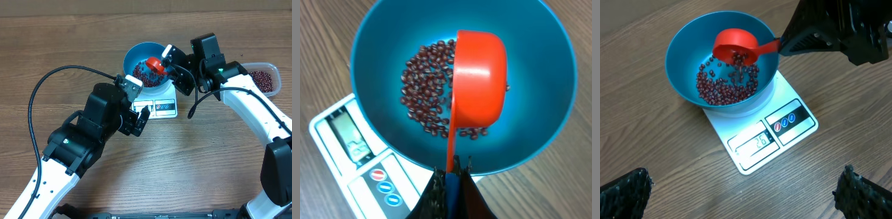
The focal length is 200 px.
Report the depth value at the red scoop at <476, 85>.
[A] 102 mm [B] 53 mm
A

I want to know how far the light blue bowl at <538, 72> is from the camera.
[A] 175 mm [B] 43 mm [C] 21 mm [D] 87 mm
A

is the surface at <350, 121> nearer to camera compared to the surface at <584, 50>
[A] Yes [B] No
A

